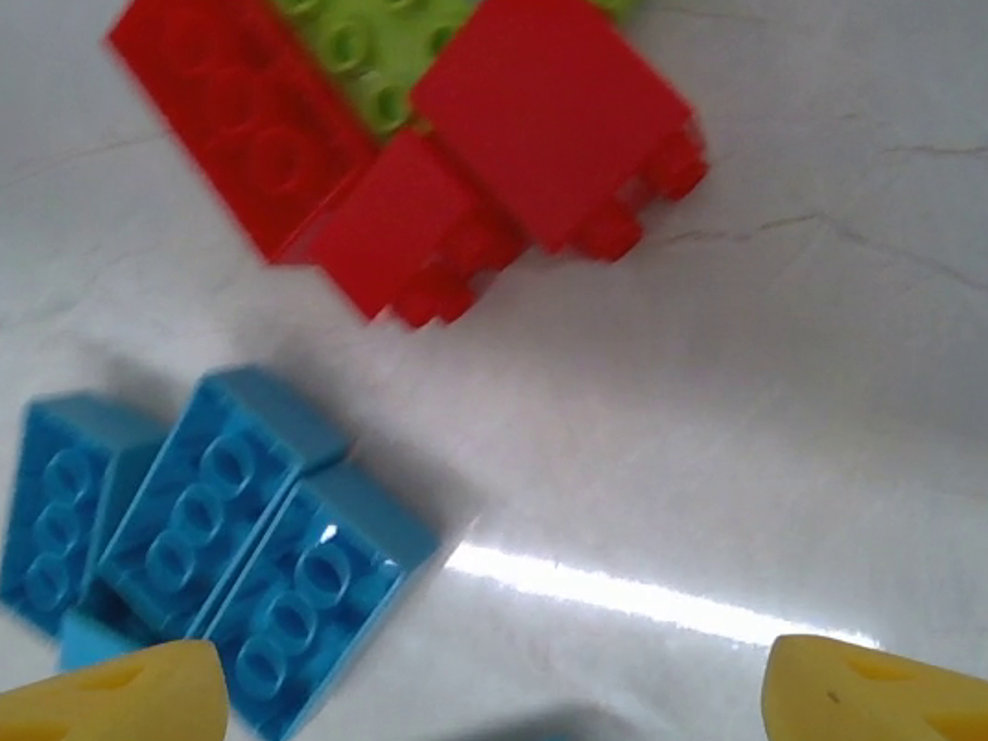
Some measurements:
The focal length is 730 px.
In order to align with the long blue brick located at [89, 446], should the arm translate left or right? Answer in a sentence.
For the long blue brick located at [89, 446], it's left.
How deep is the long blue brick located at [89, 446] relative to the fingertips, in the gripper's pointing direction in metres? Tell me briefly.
0.089 metres or so.
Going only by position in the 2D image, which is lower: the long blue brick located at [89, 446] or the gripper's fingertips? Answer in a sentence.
In the 2D image, the gripper's fingertips appear lower than the long blue brick located at [89, 446].
